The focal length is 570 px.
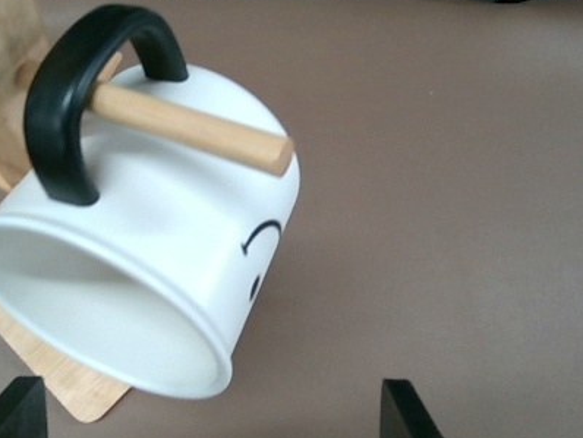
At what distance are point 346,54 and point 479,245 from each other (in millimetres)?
216

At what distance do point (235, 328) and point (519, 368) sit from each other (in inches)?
15.24

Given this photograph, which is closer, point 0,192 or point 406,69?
point 0,192

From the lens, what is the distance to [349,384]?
0.457 metres

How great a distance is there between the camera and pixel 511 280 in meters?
0.513

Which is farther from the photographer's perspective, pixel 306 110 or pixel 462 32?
pixel 462 32

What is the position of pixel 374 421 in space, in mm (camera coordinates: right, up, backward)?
(63, -157, -453)

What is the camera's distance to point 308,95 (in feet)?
1.727

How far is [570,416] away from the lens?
48.7 cm

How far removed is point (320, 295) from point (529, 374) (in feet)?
0.613

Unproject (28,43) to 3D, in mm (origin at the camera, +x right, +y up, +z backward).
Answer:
(-71, 47, -146)

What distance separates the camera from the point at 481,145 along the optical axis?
0.548 meters

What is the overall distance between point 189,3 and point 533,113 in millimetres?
353

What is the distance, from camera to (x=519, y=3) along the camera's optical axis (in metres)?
0.610

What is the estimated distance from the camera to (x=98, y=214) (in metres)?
0.153

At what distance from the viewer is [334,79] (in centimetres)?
53.7

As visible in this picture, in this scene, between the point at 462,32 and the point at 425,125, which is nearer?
the point at 425,125

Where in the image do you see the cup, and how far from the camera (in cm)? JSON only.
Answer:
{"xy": [141, 261], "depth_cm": 15.0}
